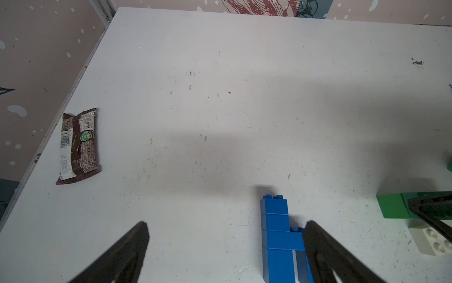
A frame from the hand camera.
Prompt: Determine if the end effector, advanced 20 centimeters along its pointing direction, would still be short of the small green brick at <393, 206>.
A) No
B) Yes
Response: A

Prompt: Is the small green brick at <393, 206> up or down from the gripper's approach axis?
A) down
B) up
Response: A

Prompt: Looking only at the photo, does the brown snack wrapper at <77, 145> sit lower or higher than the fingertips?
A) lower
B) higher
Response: B

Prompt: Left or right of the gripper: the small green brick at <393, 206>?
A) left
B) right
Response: B

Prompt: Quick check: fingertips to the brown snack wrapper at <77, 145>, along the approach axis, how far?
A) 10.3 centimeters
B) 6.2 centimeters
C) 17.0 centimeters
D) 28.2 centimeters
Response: C

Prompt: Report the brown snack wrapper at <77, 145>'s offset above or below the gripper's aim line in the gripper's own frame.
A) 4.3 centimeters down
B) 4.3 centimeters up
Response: A

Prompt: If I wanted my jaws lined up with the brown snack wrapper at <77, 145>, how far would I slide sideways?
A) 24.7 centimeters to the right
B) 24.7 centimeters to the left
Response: B

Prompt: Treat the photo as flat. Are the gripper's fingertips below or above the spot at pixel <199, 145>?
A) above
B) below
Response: B

